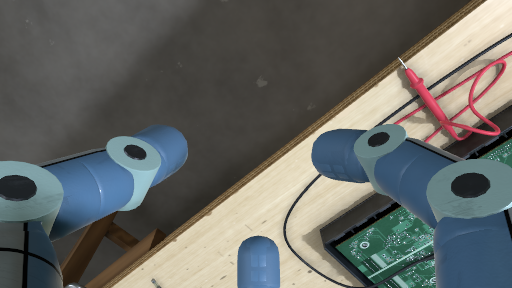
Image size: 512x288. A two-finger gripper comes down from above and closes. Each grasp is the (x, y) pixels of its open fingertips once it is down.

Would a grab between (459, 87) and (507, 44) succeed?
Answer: No

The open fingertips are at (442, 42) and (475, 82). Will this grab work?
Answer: No

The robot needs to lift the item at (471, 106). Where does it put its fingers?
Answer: [[456, 133], [489, 104]]

